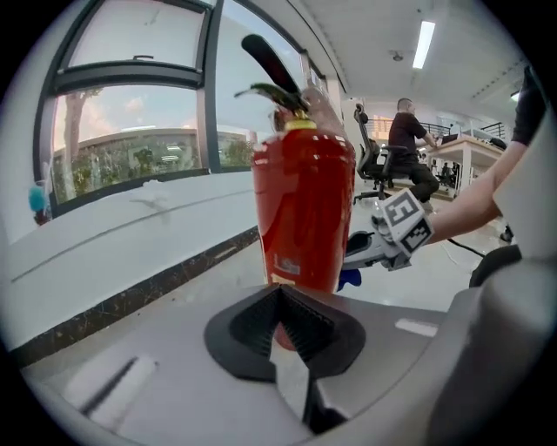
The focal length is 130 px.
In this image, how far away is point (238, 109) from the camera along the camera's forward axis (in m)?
0.808

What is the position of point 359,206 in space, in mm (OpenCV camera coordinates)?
(938, -163, 1342)

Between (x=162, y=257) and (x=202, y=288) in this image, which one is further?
(x=202, y=288)

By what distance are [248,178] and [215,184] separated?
182 millimetres

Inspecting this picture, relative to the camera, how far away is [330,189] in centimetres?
11.3

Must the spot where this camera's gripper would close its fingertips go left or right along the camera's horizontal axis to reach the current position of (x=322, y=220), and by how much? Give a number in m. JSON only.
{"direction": "right", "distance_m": 0.036}

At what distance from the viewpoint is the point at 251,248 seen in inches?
26.74

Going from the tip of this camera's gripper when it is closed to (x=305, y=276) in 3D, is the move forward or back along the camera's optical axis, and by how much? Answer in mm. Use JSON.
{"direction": "forward", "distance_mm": 35}

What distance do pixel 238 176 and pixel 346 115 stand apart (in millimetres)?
2919

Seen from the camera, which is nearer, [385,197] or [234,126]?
[234,126]

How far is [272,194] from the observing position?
0.125 meters

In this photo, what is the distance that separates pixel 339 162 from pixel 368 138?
1559 millimetres

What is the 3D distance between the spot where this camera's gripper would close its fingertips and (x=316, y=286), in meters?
0.066

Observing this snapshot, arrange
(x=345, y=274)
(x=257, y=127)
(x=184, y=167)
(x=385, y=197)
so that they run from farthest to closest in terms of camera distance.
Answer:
(x=385, y=197) > (x=257, y=127) > (x=184, y=167) > (x=345, y=274)

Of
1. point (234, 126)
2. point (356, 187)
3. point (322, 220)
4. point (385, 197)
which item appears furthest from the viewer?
point (356, 187)

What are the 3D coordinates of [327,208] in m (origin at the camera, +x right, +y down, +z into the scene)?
(0.048, -0.011, 0.119)

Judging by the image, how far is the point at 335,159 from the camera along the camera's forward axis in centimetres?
10.4

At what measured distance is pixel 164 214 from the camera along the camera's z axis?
358 mm

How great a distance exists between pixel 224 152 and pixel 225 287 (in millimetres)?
841

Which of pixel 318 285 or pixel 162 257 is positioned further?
pixel 162 257

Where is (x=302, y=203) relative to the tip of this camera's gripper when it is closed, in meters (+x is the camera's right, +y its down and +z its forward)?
(0.015, -0.069, 0.008)

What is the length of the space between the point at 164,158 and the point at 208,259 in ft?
1.979

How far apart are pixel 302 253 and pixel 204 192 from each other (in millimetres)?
473

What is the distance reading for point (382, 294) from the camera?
0.334 m

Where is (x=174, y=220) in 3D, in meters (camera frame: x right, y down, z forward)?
(-0.357, 0.002, 0.390)

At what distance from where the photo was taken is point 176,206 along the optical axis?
0.388 metres

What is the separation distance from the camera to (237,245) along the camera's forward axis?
0.634 meters
